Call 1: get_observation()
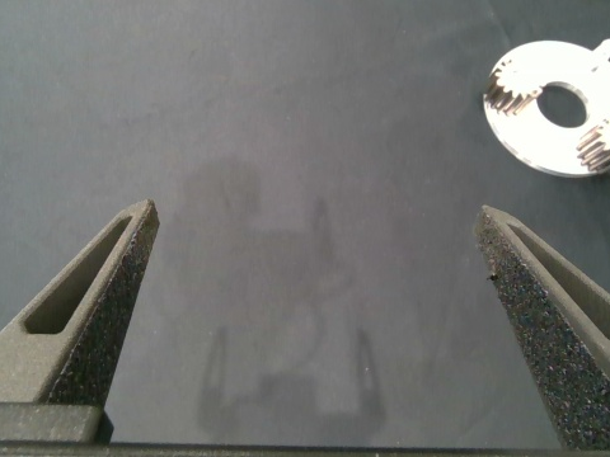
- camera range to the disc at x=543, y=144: 35.9cm
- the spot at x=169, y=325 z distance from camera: 30.0cm
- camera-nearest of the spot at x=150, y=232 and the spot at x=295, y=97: The spot at x=150, y=232
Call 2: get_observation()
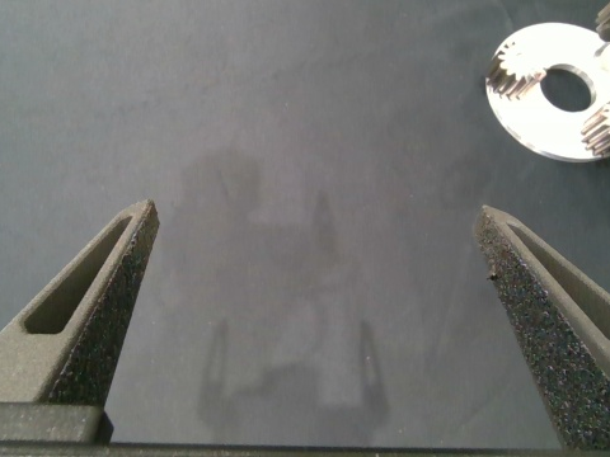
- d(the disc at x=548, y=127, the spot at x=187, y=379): 34.9cm
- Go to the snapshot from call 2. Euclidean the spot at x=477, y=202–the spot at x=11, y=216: 36.7cm
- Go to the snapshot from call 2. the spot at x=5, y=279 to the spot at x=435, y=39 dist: 40.8cm
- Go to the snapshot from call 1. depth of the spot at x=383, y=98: 36.7cm
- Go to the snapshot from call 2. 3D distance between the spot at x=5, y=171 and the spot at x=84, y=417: 33.9cm
